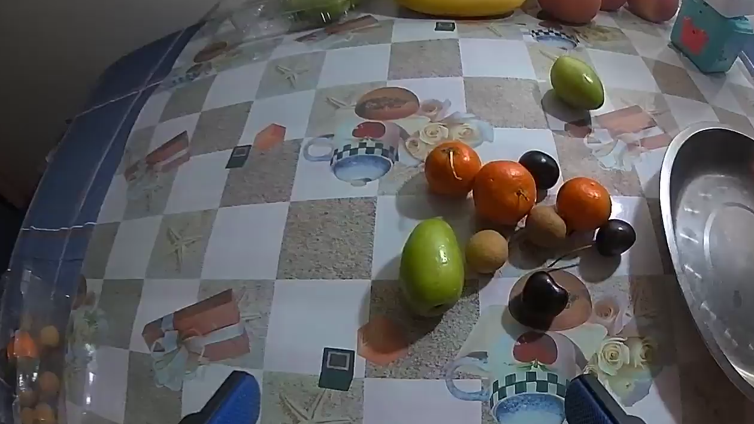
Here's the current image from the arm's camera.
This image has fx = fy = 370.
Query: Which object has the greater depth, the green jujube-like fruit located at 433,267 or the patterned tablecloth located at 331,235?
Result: The patterned tablecloth
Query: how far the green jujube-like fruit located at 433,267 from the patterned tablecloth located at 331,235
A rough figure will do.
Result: 88mm
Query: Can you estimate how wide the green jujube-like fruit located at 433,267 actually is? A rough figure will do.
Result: 36mm
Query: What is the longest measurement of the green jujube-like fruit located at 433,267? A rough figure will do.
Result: 56mm
